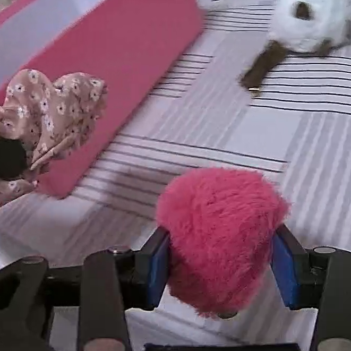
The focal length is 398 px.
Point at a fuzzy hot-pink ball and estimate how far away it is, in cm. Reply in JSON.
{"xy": [222, 235], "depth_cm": 12.9}
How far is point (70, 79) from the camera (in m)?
0.199
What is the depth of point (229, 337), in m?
0.193
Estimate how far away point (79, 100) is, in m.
0.198
